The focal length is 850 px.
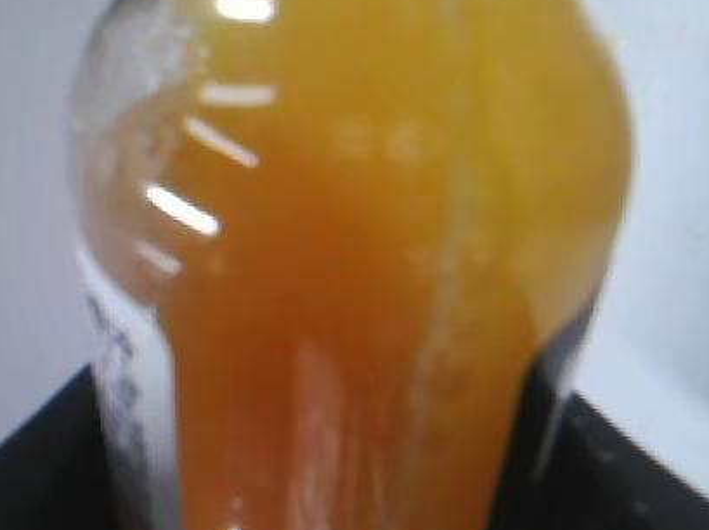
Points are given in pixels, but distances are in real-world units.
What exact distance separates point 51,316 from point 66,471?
0.414 m

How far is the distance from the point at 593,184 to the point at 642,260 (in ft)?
0.098

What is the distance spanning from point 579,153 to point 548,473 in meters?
0.157

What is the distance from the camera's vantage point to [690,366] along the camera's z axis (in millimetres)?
220

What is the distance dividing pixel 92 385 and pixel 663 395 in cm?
16.5

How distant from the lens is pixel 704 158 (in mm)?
201

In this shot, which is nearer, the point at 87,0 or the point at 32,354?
the point at 87,0

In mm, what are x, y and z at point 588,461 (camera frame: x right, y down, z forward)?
(24, 20, 93)

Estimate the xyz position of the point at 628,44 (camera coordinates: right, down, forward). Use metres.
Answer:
(0.067, -0.054, 0.210)

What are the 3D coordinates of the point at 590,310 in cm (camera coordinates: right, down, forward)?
(6.5, 1.2, 24.6)

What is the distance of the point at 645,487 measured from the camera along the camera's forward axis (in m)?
0.089

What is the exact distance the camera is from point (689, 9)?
19.5cm

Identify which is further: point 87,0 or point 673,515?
point 87,0

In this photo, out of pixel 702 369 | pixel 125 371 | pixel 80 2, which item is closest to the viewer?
pixel 125 371

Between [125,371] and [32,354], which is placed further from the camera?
[32,354]

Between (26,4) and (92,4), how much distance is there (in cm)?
3.1

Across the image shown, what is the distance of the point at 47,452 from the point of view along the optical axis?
0.092m

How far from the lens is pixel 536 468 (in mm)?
106

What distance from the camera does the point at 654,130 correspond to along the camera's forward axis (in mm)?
210

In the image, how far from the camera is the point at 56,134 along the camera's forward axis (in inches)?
16.73

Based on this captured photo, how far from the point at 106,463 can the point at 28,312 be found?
0.396 m

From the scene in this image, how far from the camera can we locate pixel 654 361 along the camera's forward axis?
8.99 inches

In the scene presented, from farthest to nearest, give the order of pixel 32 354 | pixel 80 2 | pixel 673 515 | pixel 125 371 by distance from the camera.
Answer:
pixel 32 354 → pixel 80 2 → pixel 125 371 → pixel 673 515
